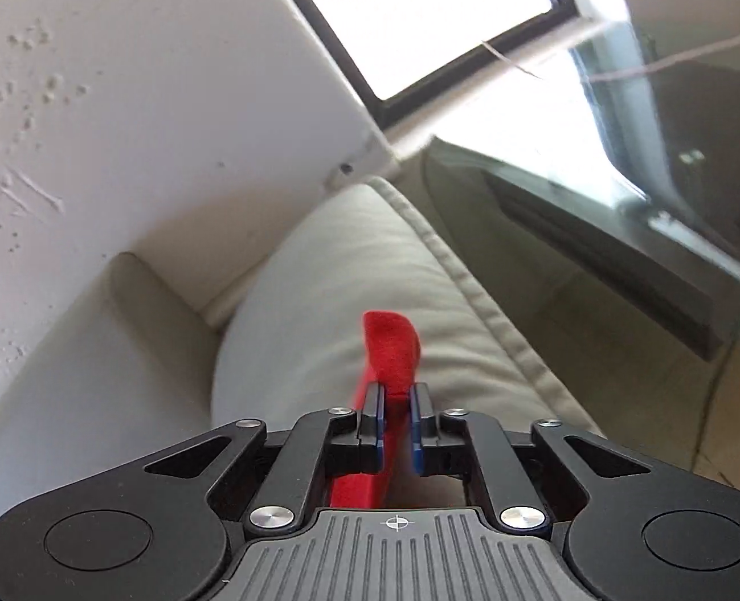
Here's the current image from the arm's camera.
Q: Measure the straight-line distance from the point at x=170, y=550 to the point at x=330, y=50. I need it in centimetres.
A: 62.4 centimetres.
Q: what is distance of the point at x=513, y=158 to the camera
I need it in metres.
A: 0.437 metres.
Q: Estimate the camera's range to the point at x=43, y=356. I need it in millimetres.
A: 425 millimetres.
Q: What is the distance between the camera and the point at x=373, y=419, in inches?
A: 4.0 inches.
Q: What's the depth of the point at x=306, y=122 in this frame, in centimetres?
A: 48.8 centimetres.
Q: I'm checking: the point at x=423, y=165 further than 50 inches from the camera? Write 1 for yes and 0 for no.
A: 0
